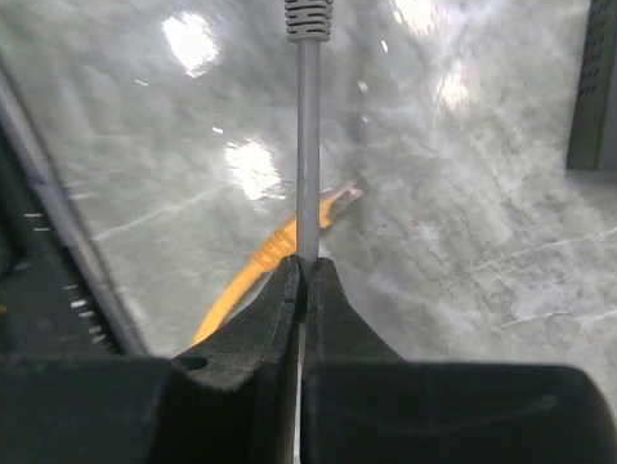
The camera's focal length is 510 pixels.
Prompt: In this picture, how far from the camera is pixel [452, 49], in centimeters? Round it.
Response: About 17 cm

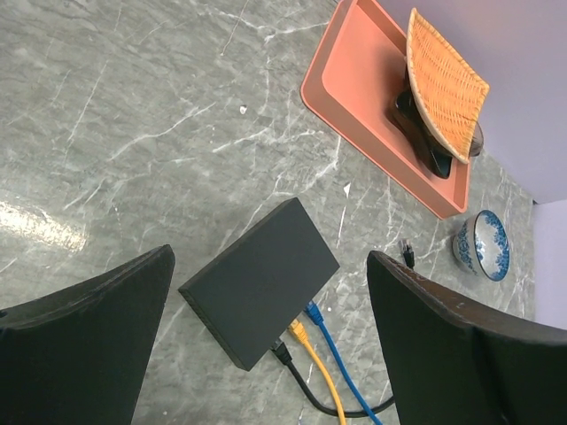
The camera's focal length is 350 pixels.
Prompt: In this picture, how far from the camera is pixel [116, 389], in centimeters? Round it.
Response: About 10 cm

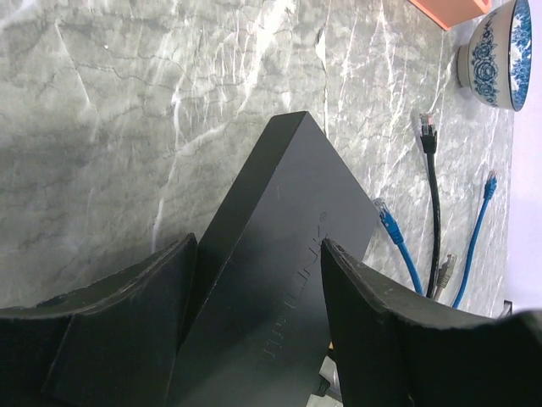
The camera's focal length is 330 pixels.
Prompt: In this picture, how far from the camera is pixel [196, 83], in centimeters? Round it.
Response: About 15 cm

